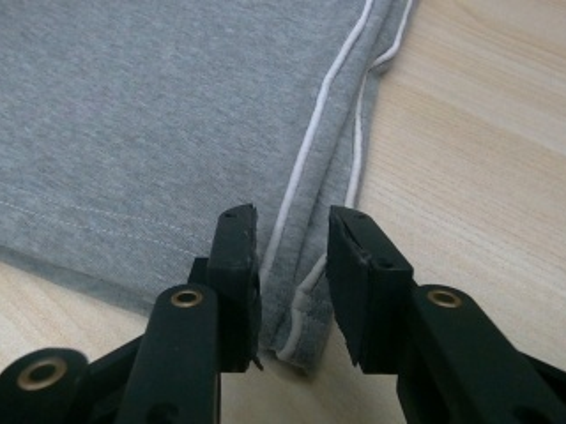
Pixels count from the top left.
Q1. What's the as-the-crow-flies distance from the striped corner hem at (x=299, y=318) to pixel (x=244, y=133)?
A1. 7.5 centimetres.

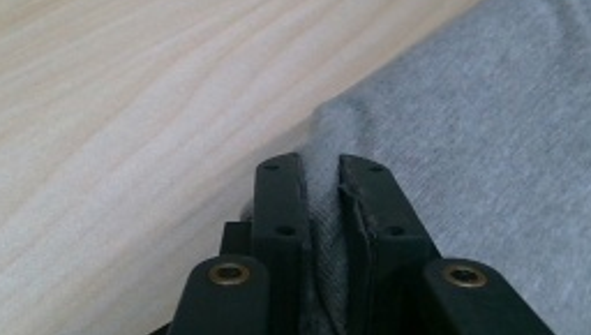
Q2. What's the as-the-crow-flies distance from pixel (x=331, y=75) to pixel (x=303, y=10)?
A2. 3.3 centimetres.

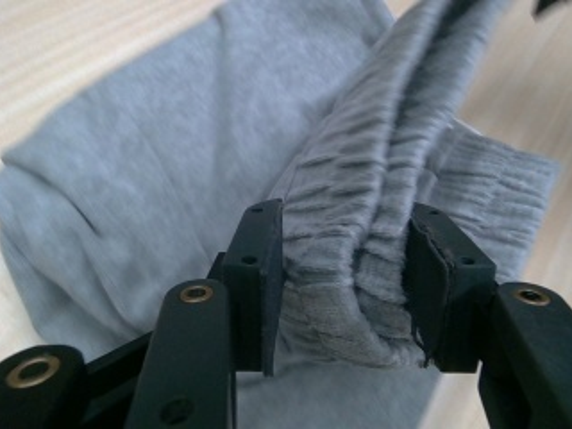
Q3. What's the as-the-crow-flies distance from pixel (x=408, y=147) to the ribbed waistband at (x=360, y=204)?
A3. 2.6 centimetres.

